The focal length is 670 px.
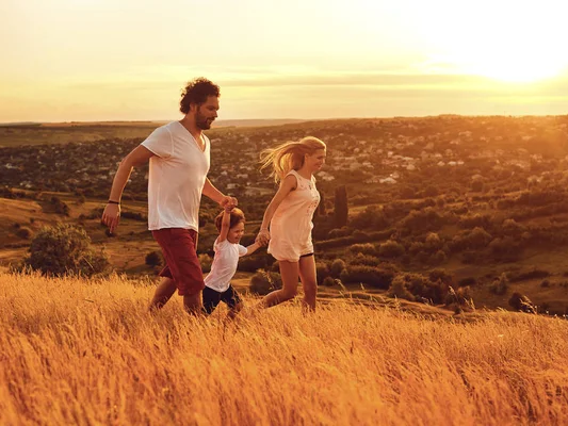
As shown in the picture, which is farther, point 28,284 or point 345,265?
point 345,265

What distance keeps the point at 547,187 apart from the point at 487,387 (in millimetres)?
42339

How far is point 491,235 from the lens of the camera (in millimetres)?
34707

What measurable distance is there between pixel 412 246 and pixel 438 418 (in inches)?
1268

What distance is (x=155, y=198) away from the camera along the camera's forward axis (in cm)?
543

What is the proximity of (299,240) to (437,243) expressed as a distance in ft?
96.8

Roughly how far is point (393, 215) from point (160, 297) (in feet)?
130

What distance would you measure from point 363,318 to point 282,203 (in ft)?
4.47

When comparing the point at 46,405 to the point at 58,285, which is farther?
the point at 58,285

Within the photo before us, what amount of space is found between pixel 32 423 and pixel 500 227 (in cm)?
3513

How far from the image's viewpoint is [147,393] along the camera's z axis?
3645 millimetres

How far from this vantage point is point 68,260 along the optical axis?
940 inches

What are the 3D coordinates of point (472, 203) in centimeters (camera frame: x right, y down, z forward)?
(1266, -61, 4504)

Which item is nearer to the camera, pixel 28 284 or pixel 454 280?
pixel 28 284

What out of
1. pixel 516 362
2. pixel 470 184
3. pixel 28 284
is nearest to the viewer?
pixel 516 362

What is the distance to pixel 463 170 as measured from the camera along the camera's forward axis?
7164cm

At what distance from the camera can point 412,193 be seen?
189 feet

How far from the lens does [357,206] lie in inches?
2170

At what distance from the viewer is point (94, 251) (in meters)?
25.1

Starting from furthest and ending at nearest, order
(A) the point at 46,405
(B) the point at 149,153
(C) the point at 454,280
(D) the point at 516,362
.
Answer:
1. (C) the point at 454,280
2. (B) the point at 149,153
3. (D) the point at 516,362
4. (A) the point at 46,405

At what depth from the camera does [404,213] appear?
146 feet

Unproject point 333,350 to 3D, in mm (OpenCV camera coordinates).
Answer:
(329, 928, 4500)

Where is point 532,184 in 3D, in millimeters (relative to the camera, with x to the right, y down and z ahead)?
(18620, -2118, 50352)
